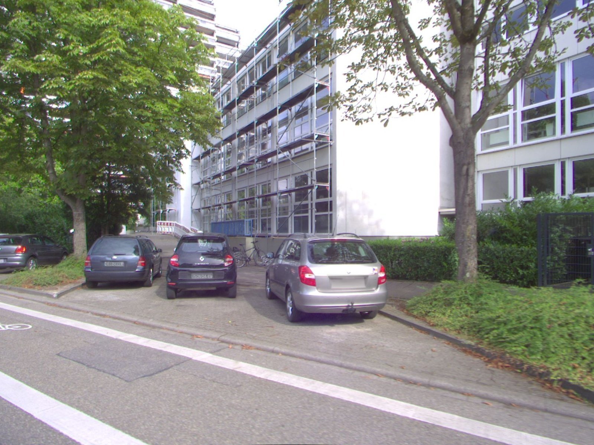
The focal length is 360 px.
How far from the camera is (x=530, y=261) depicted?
972cm

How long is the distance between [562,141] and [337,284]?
44.4 feet

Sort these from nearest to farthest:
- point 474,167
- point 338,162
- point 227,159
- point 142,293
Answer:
point 474,167
point 142,293
point 338,162
point 227,159

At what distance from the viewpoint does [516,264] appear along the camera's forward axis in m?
11.6

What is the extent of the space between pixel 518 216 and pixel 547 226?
1.34 meters

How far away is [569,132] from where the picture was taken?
1428cm

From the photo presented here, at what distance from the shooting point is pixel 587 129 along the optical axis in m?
14.0

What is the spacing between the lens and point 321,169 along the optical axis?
1620cm

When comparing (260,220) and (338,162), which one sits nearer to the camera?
(338,162)

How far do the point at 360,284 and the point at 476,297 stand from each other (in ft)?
6.54

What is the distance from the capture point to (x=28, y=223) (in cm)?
2465

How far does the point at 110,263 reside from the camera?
31.4ft

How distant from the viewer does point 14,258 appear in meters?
13.1

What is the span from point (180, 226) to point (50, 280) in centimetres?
1743

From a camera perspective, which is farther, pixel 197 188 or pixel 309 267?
pixel 197 188

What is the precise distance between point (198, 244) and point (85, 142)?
786cm

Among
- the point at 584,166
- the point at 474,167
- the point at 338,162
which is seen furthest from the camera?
the point at 584,166

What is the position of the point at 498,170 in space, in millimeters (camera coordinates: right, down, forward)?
(9051, -2263, 16596)

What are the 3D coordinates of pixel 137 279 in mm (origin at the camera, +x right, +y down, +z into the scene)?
(-4275, 1464, 9663)

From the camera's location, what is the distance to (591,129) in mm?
13899

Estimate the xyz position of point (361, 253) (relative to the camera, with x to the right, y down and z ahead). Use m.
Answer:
(1.15, 0.53, 6.59)

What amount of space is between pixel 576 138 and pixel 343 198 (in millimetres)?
8975

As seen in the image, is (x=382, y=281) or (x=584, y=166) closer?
(x=382, y=281)
